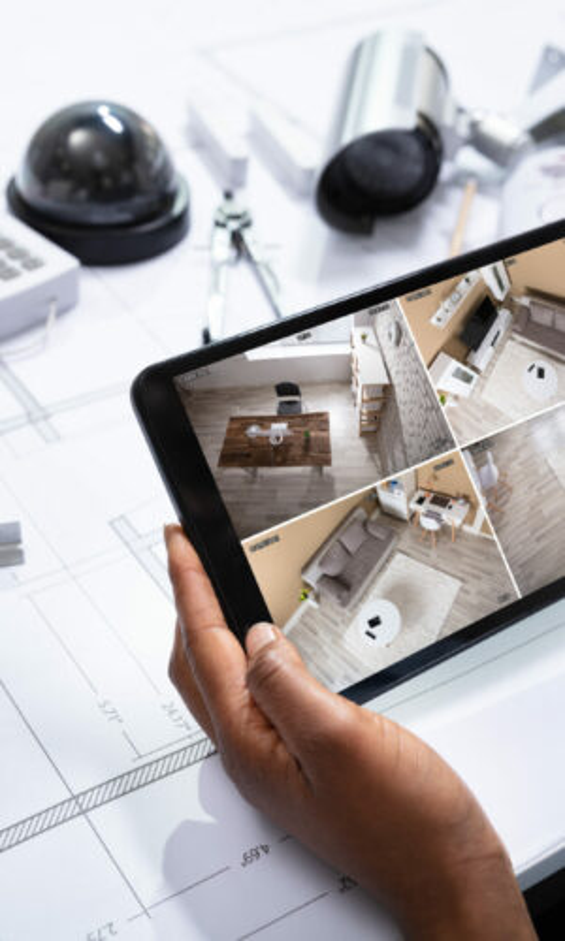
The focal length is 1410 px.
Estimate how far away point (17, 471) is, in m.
0.799
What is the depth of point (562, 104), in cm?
100.1
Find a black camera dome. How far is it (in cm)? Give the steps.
Position in the image: (100, 185)
Opposite edges: (31, 143), (185, 232)
Size in the image = sqrt((185 - 31)**2 + (232 - 143)**2) = 178 px
Real size ~ 11.5 cm
Depth = focal length * real size / size in the image = 1410 * 11.5 / 178 = 91.1 cm
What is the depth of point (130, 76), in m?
1.142
